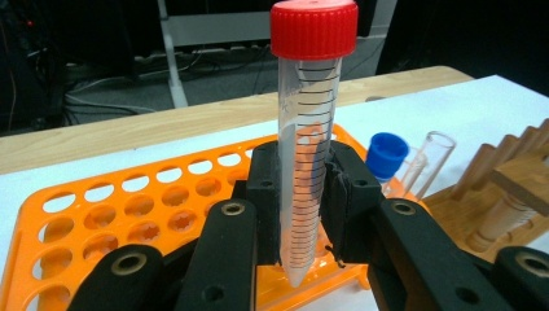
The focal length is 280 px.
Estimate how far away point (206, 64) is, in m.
1.918
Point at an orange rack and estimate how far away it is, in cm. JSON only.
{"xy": [144, 204], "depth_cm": 18.4}
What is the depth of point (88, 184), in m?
0.188
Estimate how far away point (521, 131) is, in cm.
36.6
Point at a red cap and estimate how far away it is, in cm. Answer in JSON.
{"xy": [313, 23], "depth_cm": 5.7}
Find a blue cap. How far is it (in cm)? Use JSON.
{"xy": [387, 152], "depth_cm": 12.0}
